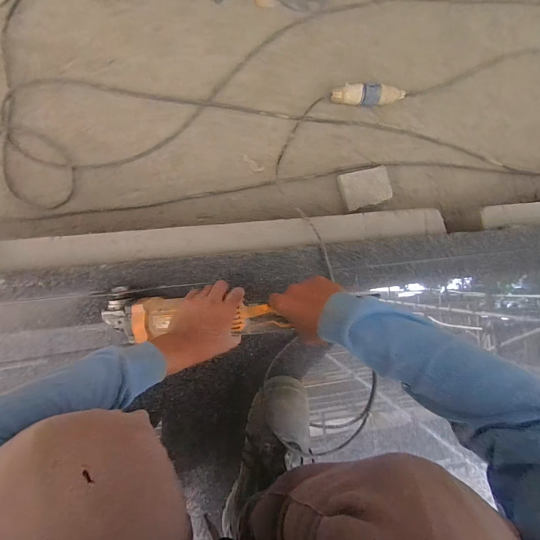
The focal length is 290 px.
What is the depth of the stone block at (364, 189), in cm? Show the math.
Endpoints: (340, 194), (390, 181)
Real size ≈ 13.7 cm
Size in pixels = √((390 - 340)² + (194 - 181)²) = 52 px
Distance from the camera = focal length · real size / size in pixels = 290 · 13.7 / 52 = 76.4 cm
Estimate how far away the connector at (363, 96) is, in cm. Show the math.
Endpoints: (330, 94), (406, 94)
Real size ≈ 20.0 cm
Size in pixels = 406 - 330 = 76 px
Distance from the camera = focal length · real size / size in pixels = 290 · 20.0 / 76 = 76.3 cm
